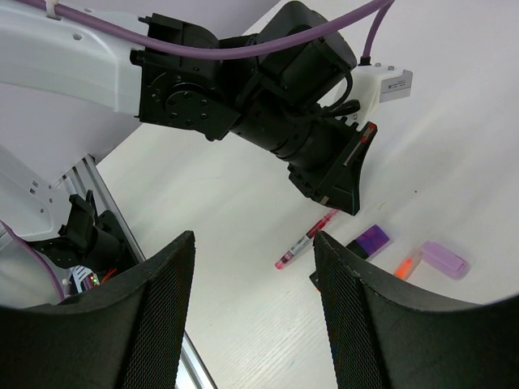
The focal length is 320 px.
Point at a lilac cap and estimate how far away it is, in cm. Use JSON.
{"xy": [371, 241], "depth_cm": 37.7}
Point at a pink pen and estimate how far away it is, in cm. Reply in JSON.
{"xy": [306, 238], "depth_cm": 42.3}
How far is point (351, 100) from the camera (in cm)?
31.1
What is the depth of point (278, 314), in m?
0.39
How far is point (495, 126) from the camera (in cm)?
39.9
